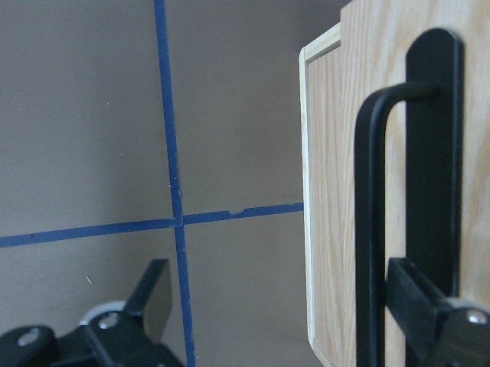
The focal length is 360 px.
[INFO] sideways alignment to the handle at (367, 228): 3 centimeters right
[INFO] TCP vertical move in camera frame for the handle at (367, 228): up
